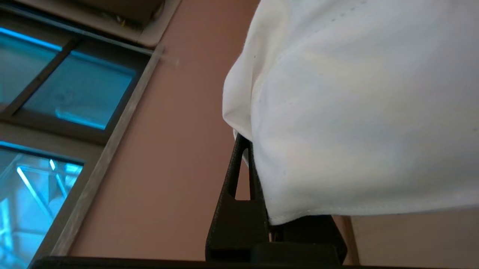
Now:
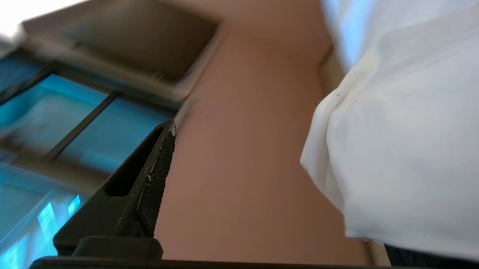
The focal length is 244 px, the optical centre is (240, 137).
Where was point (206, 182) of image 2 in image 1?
[183, 136]
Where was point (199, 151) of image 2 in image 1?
[173, 104]
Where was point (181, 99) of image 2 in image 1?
[150, 48]
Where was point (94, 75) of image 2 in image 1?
[43, 21]
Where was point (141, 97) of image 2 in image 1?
[104, 47]
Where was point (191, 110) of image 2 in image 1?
[162, 61]
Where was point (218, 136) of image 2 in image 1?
[193, 88]
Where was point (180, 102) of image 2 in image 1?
[150, 52]
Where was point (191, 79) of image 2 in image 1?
[159, 25]
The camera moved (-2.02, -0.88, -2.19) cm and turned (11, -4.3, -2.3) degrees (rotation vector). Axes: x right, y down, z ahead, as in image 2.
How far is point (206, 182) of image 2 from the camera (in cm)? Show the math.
Same point in image 1: (183, 136)
Lens distortion: small
With the camera's turn undone = (183, 136) rotated by (-11, 4.3, 2.3) degrees = (200, 181)
Parallax in x = 200 − 206 = -6 px, too small to triangulate
Depth by eye ≈ 104.4 cm
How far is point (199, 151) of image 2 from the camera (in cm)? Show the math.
Same point in image 1: (173, 104)
Lens distortion: small
With the camera's turn undone = (173, 104) rotated by (-11, 4.3, 2.3) degrees = (193, 149)
Parallax in x = 193 − 199 = -6 px, too small to triangulate
Depth by eye ≈ 115.1 cm
